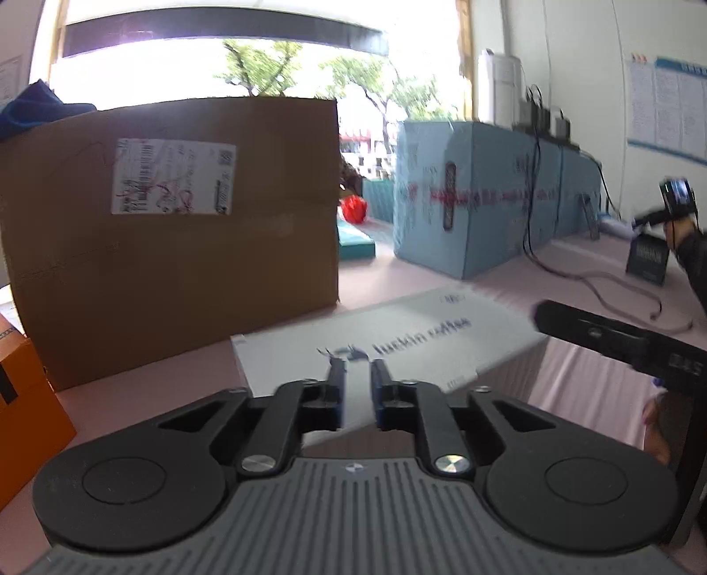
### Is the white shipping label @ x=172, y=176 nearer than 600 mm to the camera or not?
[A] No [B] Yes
[B] Yes

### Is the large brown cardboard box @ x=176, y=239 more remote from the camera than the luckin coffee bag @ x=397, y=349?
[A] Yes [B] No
[A] Yes

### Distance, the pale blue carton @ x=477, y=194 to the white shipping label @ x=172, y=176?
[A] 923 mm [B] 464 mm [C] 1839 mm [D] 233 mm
[B] 464 mm

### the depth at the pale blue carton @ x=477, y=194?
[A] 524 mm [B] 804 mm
[A] 524 mm

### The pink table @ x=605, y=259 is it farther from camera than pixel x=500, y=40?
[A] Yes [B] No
[B] No

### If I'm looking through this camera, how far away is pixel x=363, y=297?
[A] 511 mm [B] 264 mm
[A] 511 mm

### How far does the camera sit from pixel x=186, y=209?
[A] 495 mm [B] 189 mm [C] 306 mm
[C] 306 mm

